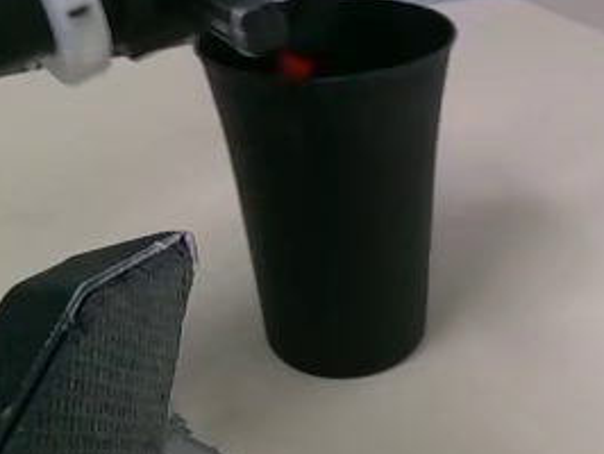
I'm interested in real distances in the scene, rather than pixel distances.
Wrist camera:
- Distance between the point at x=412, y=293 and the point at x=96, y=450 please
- 235 millimeters
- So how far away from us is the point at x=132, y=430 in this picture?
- 85 millimeters
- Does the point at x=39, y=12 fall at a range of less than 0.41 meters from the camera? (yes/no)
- yes
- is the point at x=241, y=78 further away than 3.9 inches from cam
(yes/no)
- yes
